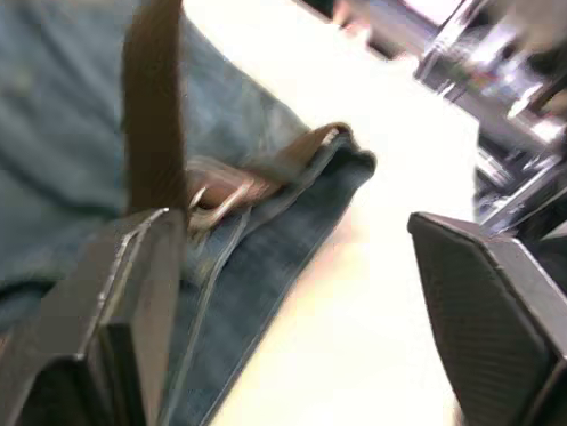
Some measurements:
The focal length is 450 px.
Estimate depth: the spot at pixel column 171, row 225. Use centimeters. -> I'd estimate 8.7 centimeters.
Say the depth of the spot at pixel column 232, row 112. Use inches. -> Looks like 15.9 inches.
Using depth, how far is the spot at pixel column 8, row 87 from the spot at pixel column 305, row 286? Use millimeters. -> Somewhere around 223 millimeters.
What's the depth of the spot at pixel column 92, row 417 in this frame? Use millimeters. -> Looks like 56 millimeters.
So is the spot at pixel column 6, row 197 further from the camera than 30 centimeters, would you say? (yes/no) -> no
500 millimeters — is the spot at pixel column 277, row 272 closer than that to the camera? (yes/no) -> yes
